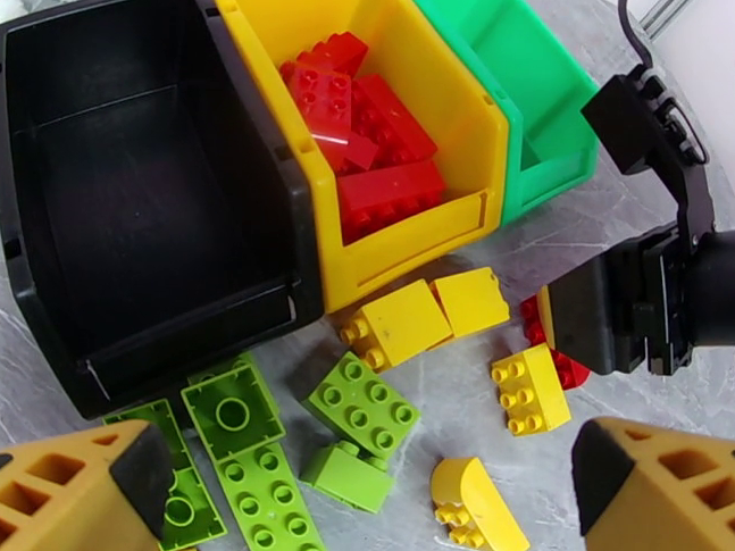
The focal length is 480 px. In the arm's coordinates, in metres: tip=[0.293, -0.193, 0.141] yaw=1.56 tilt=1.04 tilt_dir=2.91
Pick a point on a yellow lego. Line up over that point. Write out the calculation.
Yellow lego: pixel (534, 402)
Going straight down, the gripper lands at: (279, 455)
Gap right in the image ≈ 0.134 m
Gap up in the image ≈ 0.026 m
Image right, in the arm's axes = (cos(yaw), sin(yaw)) = (cos(1.56), sin(1.56)) = (0.011, 1.000)
Image up, in the arm's axes = (-sin(yaw), cos(yaw)) = (-1.000, 0.011)
Move = gap right × image right + gap up × image up = 0.134 × (0.011, 1.000) + 0.026 × (-1.000, 0.011) = (-0.025, 0.134) m
Goal = tip + move = (0.293, -0.193) + (-0.025, 0.134) = (0.268, -0.059) m
Distance to move = √((-0.025)² + 0.134²) = 0.136 m
Already lined up (within 0.02 m)? 0.136 ≥ 0.02, so no
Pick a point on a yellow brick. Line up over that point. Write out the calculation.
Yellow brick: pixel (404, 323)
Going straight down, the gripper lands at: (279, 455)
Gap right in the image ≈ 0.055 m
Gap up in the image ≈ 0.065 m
Image right, in the arm's axes = (cos(yaw), sin(yaw)) = (cos(1.56), sin(1.56)) = (0.011, 1.000)
Image up, in the arm's axes = (-sin(yaw), cos(yaw)) = (-1.000, 0.011)
Move = gap right × image right + gap up × image up = 0.055 × (0.011, 1.000) + 0.065 × (-1.000, 0.011) = (-0.064, 0.056) m
Goal = tip + move = (0.293, -0.193) + (-0.064, 0.056) = (0.229, -0.137) m
Distance to move = √((-0.064)² + 0.056²) = 0.085 m
Already lined up (within 0.02 m)? 0.085 ≥ 0.02, so no
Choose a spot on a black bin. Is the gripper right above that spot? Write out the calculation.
Black bin: pixel (155, 198)
Going straight down, the gripper lands at: (279, 455)
Gap right in the image ≈ -0.074 m
Gap up in the image ≈ 0.122 m
Image right, in the arm's axes = (cos(yaw), sin(yaw)) = (cos(1.56), sin(1.56)) = (0.011, 1.000)
Image up, in the arm's axes = (-sin(yaw), cos(yaw)) = (-1.000, 0.011)
Move = gap right × image right + gap up × image up = -0.074 × (0.011, 1.000) + 0.122 × (-1.000, 0.011) = (-0.123, -0.073) m
Goal = tip + move = (0.293, -0.193) + (-0.123, -0.073) = (0.170, -0.266) m
Distance to move = √((-0.123)² + (-0.073)²) = 0.143 m
Lined up (within 0.02 m)? 0.143 ≥ 0.02, so no
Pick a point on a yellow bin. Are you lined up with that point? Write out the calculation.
Yellow bin: pixel (278, 10)
Going straight down, the gripper lands at: (279, 455)
Gap right in the image ≈ -0.032 m
Gap up in the image ≈ 0.234 m
Image right, in the arm's axes = (cos(yaw), sin(yaw)) = (cos(1.56), sin(1.56)) = (0.011, 1.000)
Image up, in the arm's axes = (-sin(yaw), cos(yaw)) = (-1.000, 0.011)
Move = gap right × image right + gap up × image up = -0.032 × (0.011, 1.000) + 0.234 × (-1.000, 0.011) = (-0.234, -0.029) m
Goal = tip + move = (0.293, -0.193) + (-0.234, -0.029) = (0.059, -0.222) m
Distance to move = √((-0.234)² + (-0.029)²) = 0.236 m
Lined up (within 0.02 m)? 0.236 ≥ 0.02, so no
